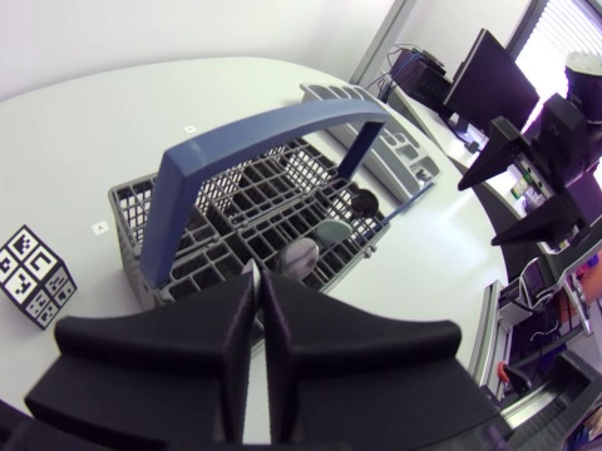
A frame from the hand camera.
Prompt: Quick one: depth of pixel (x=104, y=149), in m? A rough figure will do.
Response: ~0.32 m

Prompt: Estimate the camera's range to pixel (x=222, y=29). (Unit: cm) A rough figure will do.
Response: ~60 cm

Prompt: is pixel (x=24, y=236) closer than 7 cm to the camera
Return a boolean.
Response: false

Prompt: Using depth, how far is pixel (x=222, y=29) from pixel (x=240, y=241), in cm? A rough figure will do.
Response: ~68 cm

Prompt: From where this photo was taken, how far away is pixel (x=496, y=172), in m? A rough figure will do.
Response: ~0.25 m

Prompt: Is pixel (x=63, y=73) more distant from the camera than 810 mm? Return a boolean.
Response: false

